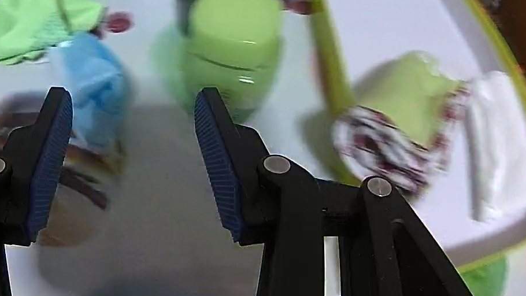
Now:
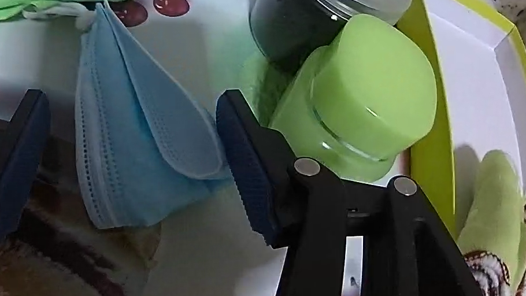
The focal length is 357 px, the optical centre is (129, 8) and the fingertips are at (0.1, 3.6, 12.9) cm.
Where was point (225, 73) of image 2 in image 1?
[161, 57]
